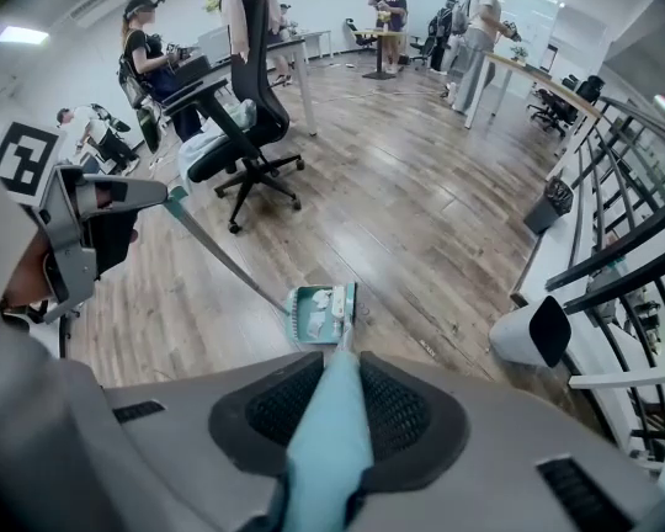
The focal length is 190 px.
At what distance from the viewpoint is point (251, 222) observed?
3.525 ft

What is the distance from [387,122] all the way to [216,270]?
5.889ft

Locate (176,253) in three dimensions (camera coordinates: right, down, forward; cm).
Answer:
(-107.6, -8.3, 108.7)

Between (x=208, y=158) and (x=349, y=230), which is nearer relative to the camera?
(x=208, y=158)

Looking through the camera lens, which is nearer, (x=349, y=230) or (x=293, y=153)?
(x=349, y=230)

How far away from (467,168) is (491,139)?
735mm

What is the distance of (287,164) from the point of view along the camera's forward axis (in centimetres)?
126.1

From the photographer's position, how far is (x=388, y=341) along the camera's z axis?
72.2 centimetres

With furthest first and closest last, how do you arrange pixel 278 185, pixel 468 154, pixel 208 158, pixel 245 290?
pixel 468 154 → pixel 278 185 → pixel 245 290 → pixel 208 158

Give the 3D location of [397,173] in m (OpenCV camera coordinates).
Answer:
(0.416, -0.606, 1.091)

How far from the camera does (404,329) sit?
73.2 centimetres

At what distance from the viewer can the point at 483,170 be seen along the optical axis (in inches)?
40.86

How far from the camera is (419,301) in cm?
76.8

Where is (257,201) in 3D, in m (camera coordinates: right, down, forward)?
(-0.489, -0.418, 1.140)

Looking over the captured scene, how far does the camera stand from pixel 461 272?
786mm

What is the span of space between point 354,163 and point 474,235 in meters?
0.895

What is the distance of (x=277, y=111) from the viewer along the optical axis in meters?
0.685

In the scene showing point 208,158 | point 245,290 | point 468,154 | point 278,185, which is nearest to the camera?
point 208,158

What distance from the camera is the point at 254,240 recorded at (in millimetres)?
1016

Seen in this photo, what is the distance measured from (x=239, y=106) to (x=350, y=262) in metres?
0.937

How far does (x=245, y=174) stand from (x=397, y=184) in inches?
37.75

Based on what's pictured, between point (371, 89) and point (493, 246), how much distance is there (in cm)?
244.5

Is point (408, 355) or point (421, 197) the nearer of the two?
point (408, 355)
